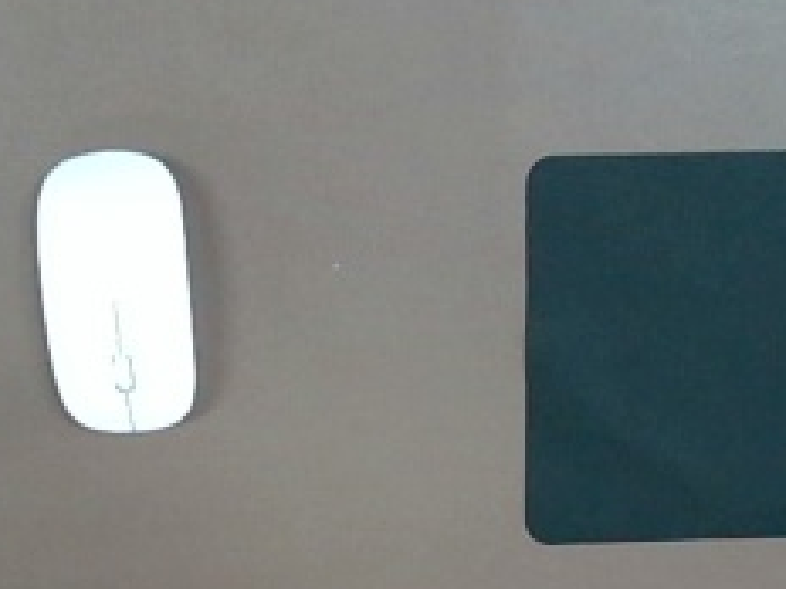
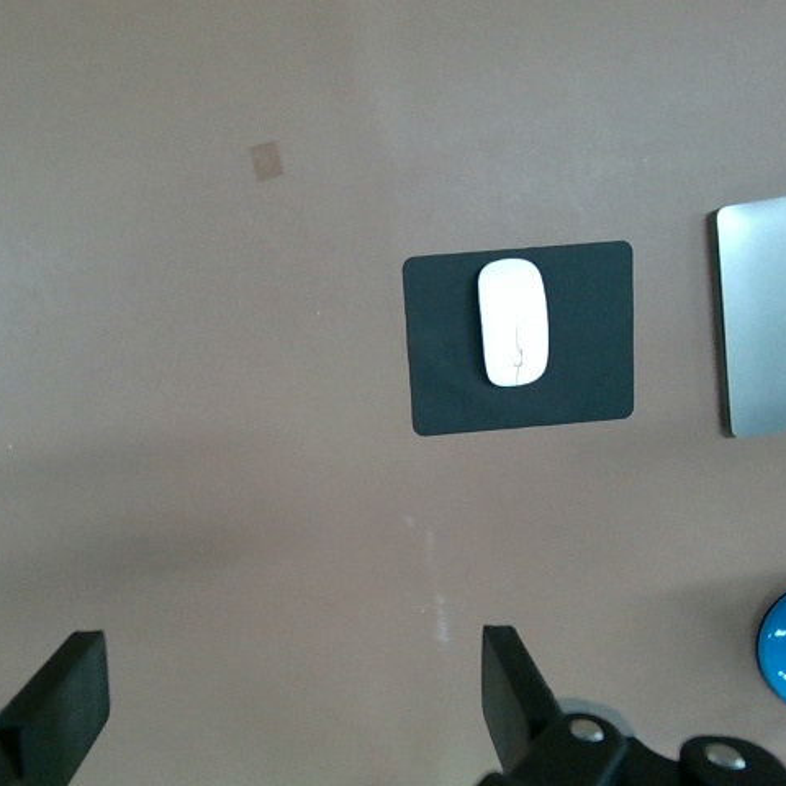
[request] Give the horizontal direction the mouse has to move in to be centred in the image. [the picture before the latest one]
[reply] right
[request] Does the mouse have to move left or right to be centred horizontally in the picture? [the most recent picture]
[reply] left
